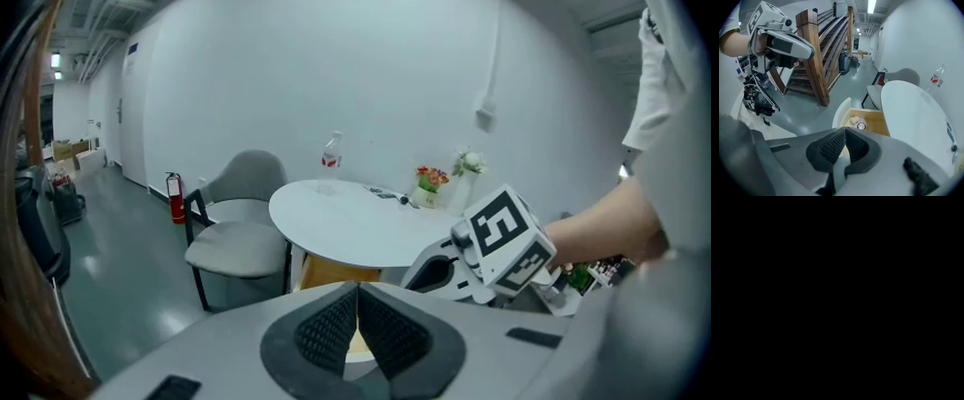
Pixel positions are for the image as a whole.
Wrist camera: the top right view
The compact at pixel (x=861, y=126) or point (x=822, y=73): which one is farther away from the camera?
Point (x=822, y=73) lies farther out.
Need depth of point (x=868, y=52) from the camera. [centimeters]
Point (x=868, y=52) sits about 354.2 cm away.
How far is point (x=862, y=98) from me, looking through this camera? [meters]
Depth: 1.280 m.
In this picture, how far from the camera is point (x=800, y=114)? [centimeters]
Close to 105.0 cm.
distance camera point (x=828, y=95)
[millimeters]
About 1100 mm.
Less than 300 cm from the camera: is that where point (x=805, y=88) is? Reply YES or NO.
YES
